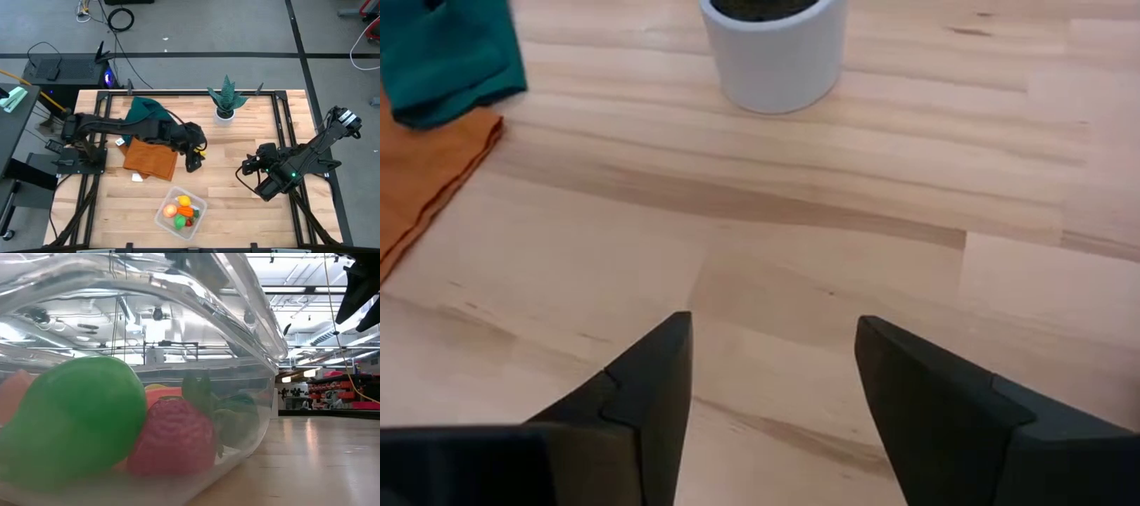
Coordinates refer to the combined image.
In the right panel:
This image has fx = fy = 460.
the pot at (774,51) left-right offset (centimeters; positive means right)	2.0
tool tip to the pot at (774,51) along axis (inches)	8.5
